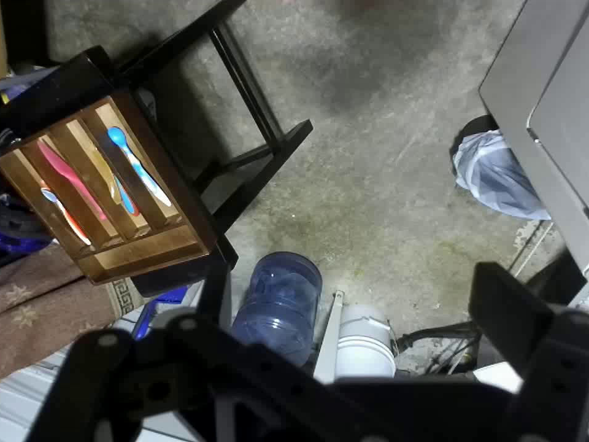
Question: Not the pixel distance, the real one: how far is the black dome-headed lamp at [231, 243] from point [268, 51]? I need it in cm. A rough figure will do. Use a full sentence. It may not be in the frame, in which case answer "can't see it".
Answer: can't see it

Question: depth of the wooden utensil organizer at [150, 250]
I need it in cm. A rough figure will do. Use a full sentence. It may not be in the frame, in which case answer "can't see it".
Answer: The distance between the lens and the wooden utensil organizer at [150, 250] is 85 cm.

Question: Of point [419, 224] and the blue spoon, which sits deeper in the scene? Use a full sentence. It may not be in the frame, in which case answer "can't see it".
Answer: In terms of distance to the camera, between point [419, 224] and the blue spoon the larger belongs to point [419, 224].

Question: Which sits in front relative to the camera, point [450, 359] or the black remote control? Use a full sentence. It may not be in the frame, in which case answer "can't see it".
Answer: can't see it

